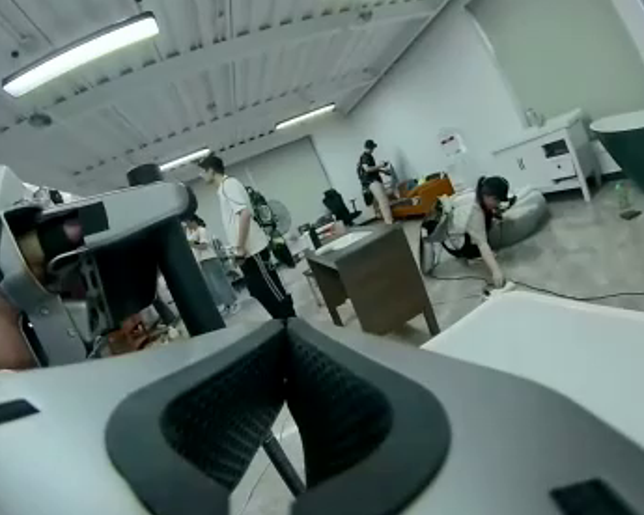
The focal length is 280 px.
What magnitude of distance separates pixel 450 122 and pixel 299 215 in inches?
112.01

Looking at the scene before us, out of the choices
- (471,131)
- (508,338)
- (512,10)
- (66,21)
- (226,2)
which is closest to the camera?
(508,338)

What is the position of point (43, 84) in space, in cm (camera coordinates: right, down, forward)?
(-231.5, -128.9, 140.2)

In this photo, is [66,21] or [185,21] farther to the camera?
[185,21]

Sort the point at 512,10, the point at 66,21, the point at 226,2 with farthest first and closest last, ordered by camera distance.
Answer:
1. the point at 512,10
2. the point at 226,2
3. the point at 66,21

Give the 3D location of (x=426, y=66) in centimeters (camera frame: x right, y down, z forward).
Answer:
(161.0, -268.9, 342.0)

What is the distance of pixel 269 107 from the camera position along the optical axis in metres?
4.041

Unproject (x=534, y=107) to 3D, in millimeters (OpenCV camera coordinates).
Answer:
(2515, -1562, 2578)

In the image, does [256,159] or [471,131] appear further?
[256,159]

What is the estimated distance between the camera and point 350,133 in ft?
17.741

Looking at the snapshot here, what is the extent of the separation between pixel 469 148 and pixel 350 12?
8.135 feet

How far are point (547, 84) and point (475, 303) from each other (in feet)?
8.411

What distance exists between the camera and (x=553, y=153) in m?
2.304

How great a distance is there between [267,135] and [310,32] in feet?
7.927

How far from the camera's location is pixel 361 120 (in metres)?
5.168

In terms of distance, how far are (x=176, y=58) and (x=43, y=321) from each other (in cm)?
284.2

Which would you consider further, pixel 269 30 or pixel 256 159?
pixel 256 159

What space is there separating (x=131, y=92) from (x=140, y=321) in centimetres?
318.1

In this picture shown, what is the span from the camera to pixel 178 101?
2802mm

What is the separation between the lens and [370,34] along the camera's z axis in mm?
3047

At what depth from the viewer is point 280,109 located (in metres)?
4.094

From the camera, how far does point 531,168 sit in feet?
8.542

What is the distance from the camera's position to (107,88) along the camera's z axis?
6.045 feet
